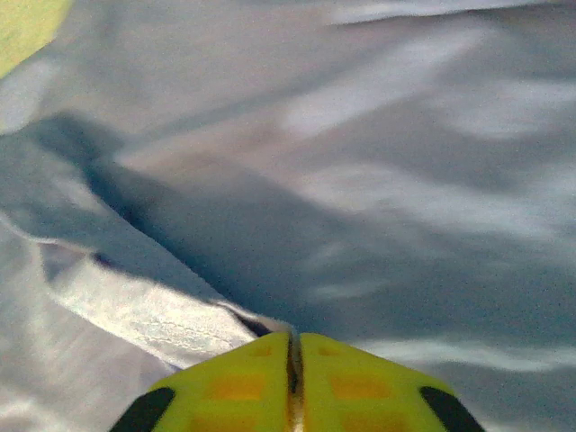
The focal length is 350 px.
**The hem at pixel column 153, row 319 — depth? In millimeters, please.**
139 mm or so.

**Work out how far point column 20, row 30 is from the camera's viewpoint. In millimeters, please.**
It's about 215 mm away.

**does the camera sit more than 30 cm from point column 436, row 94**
nope

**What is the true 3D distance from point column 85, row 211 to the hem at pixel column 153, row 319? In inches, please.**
Best guess: 2.8 in.

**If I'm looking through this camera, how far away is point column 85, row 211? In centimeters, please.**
17.1 cm.

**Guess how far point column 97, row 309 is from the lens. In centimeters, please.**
Depth: 15.0 cm.

